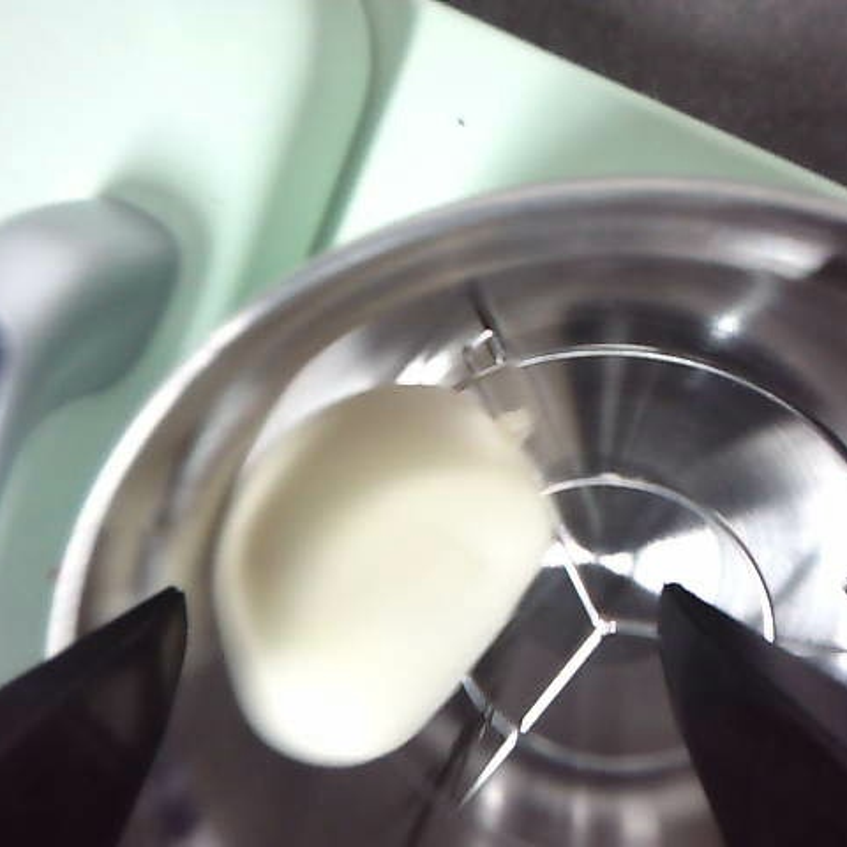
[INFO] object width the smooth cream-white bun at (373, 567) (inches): 2.6
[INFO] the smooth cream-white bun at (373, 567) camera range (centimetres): 12.4
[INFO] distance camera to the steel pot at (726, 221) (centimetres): 11.8
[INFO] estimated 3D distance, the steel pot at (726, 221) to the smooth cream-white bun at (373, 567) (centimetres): 7.4
